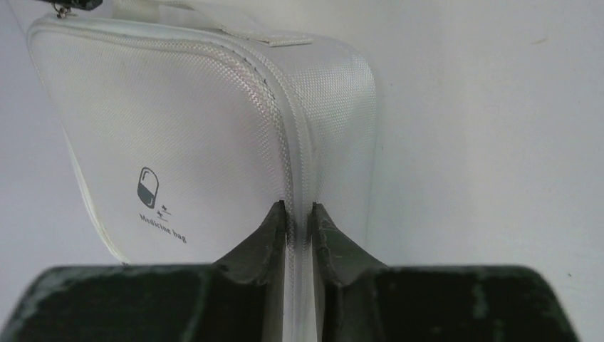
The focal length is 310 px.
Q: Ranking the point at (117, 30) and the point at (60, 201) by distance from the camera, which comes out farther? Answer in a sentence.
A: Of the point at (117, 30) and the point at (60, 201), the one sitting further away is the point at (60, 201).
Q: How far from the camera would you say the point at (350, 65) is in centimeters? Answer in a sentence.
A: Relative to the camera, the point at (350, 65) sits at a depth of 16.4 centimetres.
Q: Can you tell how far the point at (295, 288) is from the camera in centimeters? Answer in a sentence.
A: Relative to the camera, the point at (295, 288) sits at a depth of 14.5 centimetres.
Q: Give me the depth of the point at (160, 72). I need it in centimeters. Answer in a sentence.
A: The distance from the camera to the point at (160, 72) is 14.8 centimetres.
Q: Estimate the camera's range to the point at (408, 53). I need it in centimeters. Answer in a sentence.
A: The point at (408, 53) lies at roughly 16.3 centimetres from the camera.
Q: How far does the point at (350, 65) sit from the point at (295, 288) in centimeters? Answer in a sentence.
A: The point at (295, 288) and the point at (350, 65) are 11.7 centimetres apart.
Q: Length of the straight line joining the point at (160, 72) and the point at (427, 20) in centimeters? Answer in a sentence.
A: The segment joining the point at (160, 72) and the point at (427, 20) has a length of 13.4 centimetres.
